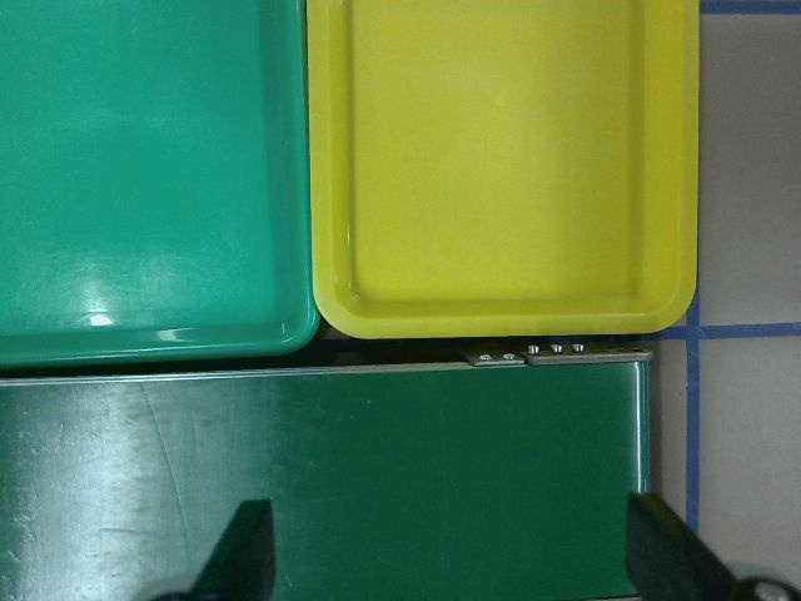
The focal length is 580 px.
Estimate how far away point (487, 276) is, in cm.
42.4
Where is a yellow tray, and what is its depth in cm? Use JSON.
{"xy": [501, 163], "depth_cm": 42.0}
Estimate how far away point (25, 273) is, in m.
0.406
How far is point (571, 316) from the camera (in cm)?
40.1
